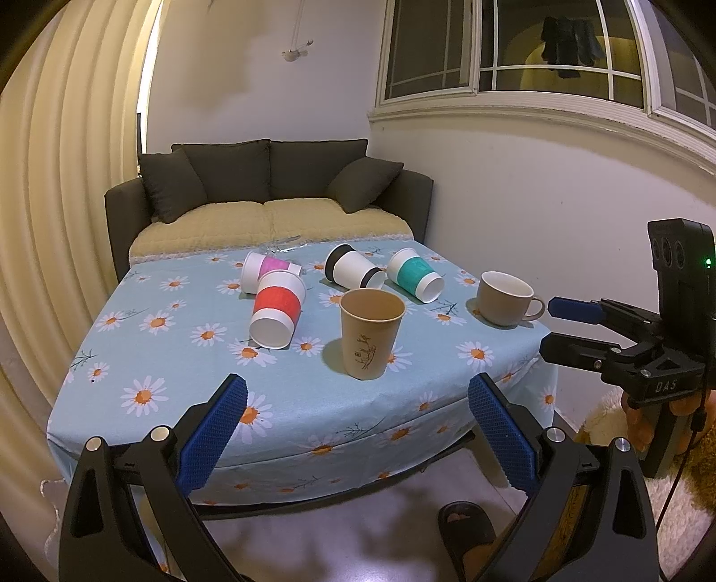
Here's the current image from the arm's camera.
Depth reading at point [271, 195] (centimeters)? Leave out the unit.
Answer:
133.7
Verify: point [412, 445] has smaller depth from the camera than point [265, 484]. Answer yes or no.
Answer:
no
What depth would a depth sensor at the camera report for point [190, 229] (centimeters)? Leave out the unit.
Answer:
84.8
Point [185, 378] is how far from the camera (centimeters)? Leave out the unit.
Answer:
26.8
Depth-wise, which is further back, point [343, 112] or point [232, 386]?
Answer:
point [343, 112]
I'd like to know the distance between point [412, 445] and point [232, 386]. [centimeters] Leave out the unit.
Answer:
35.0
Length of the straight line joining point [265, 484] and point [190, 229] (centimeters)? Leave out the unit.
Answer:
89.7
